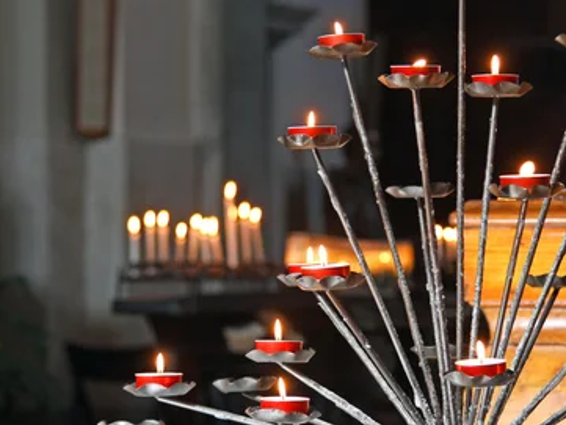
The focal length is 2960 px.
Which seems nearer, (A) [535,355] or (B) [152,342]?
(A) [535,355]

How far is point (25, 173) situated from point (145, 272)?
2073 millimetres

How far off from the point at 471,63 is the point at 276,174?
11.7ft

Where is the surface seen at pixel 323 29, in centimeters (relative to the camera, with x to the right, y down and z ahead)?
(20, -91, 1476)

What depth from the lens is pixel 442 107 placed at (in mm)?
12100

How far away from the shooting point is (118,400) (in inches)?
621

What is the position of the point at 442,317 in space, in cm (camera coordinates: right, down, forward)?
(22, 14, 400)

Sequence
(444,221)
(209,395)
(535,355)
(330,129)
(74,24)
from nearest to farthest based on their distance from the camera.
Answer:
(330,129) < (535,355) < (444,221) < (209,395) < (74,24)

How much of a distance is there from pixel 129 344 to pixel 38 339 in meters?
2.45

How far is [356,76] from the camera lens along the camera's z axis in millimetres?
14210

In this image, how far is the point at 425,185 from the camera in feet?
13.1

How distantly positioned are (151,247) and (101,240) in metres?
0.78

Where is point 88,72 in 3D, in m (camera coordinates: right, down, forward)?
(-1.06, -0.76, 16.12)

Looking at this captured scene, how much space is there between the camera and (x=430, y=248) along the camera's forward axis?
4.01m

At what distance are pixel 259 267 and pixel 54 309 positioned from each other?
273 cm

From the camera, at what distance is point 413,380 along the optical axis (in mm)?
4011

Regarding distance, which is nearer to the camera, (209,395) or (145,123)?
(209,395)

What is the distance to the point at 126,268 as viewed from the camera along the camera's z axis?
14.8m

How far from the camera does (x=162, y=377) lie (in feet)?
13.4

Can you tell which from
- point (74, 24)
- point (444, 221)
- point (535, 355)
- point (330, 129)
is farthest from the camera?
point (74, 24)

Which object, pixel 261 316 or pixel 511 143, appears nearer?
pixel 511 143

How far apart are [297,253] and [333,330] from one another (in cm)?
268

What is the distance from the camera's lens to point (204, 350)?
13402 millimetres
